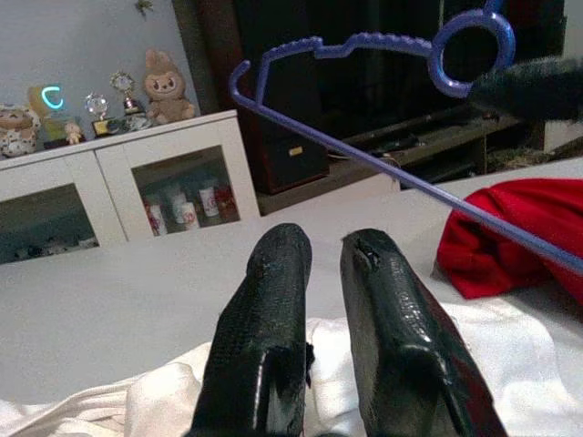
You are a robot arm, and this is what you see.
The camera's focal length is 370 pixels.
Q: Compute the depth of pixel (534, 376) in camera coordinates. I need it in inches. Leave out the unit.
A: 9
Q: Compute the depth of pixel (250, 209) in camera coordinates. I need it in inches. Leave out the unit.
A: 46
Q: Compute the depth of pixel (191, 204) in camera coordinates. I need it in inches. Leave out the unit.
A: 44
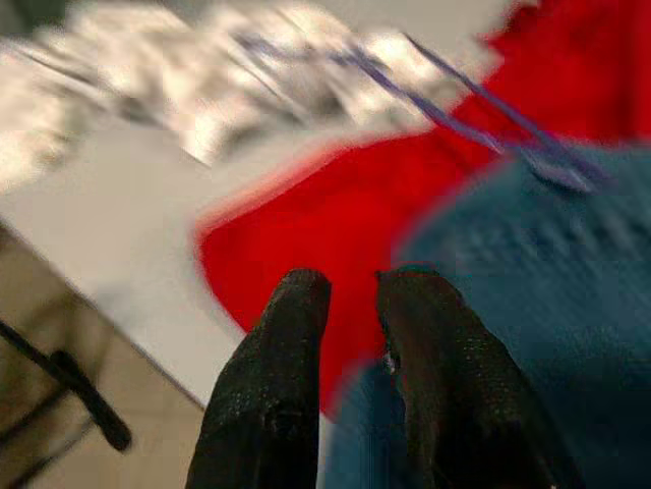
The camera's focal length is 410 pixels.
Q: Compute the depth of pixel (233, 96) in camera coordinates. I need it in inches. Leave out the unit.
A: 13
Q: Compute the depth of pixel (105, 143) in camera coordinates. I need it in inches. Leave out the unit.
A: 15
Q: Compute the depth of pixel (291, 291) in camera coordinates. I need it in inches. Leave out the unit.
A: 3
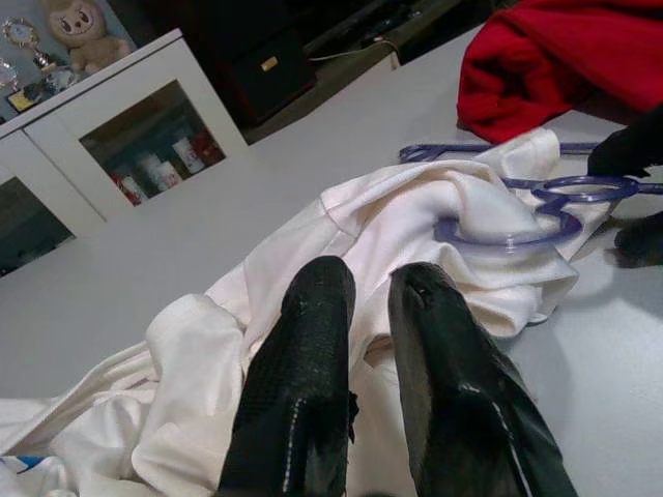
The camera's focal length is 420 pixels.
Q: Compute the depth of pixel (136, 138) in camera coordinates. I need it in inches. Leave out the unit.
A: 39
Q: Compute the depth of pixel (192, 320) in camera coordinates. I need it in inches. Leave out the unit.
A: 8
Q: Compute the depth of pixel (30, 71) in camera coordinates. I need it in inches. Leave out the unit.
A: 42
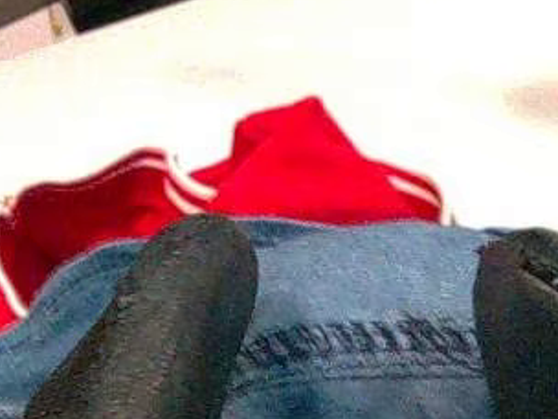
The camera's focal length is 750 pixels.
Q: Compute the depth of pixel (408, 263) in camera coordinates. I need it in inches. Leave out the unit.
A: 6
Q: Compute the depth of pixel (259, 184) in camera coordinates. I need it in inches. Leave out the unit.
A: 8
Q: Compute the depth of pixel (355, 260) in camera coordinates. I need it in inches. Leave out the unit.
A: 6
